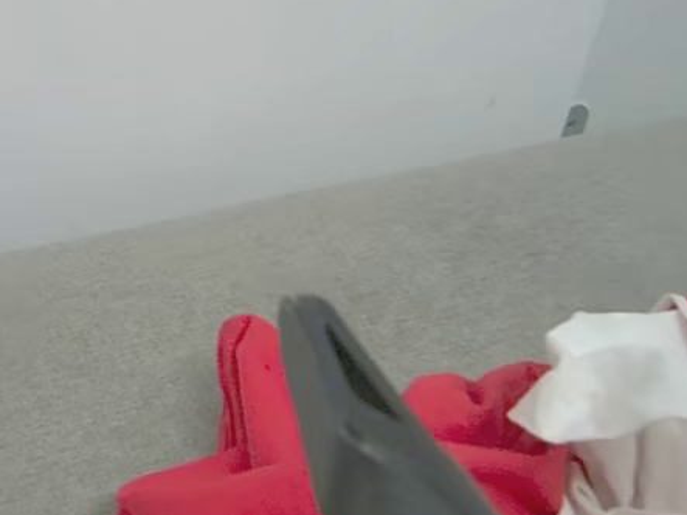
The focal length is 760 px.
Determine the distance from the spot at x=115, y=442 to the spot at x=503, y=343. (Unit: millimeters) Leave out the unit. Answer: 169
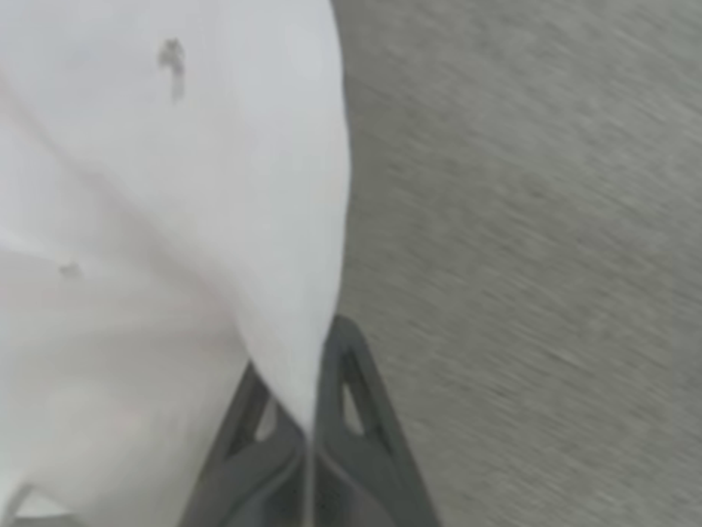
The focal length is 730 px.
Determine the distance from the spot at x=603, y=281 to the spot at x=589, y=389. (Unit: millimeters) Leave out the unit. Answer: 21
